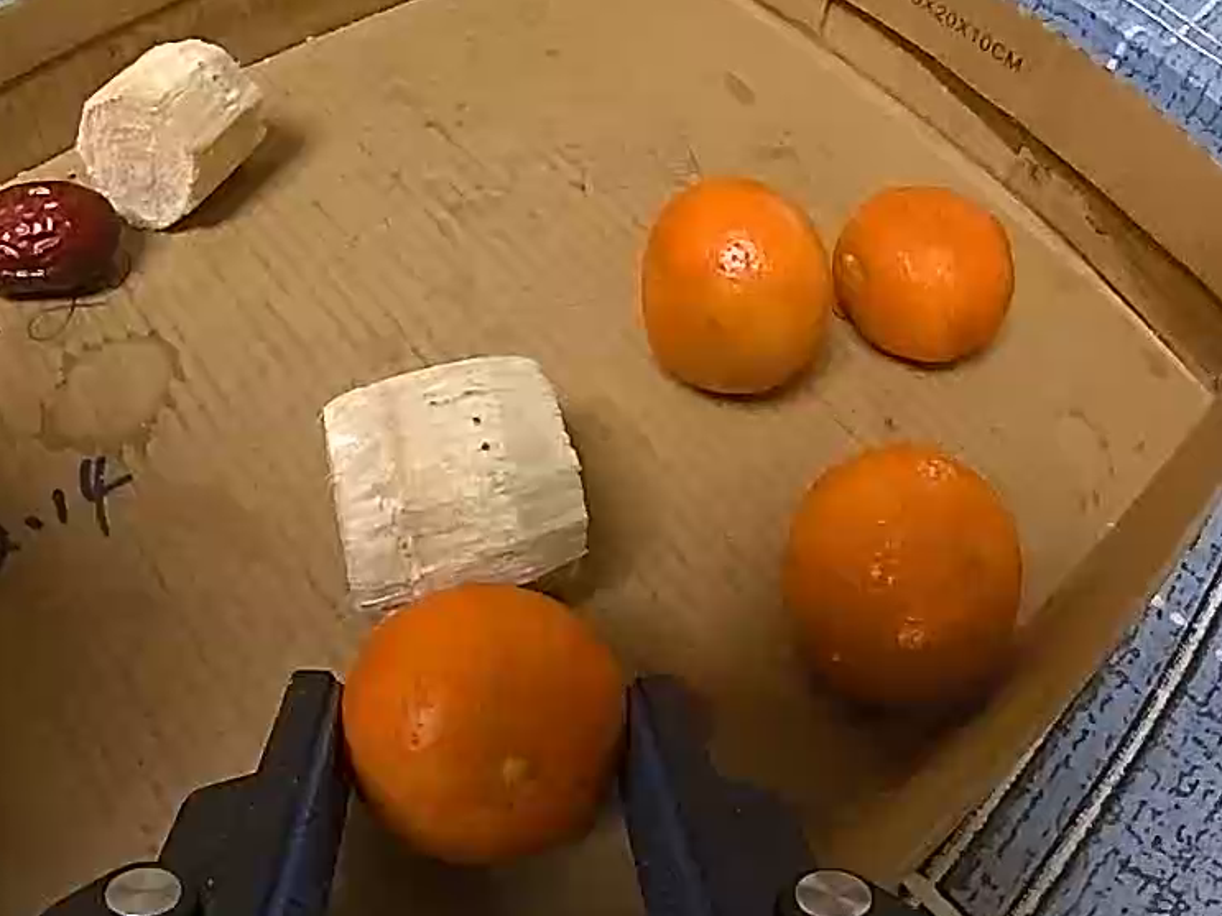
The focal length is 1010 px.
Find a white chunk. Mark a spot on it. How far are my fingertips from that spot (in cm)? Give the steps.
Where the fingertips would meet: at (483, 715), depth ≈ 12.9 cm
White chunk: at (454, 492), depth ≈ 12.2 cm
Forward = object depth - fingertip depth = 12.2 - 12.9 = -0.7 cm
Right of the fingertips ≈ -0.4 cm
Down from the fingertips ≈ -3.0 cm
Straight-line distance = √(forward² + right² + down²) = √((-0.7)² + (-0.4)² + (-3.0)²) = 3.1 cm
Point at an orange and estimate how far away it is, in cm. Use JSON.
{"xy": [487, 722], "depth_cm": 10.5}
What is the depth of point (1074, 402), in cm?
16.7
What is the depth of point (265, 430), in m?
0.162
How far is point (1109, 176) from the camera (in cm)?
17.0
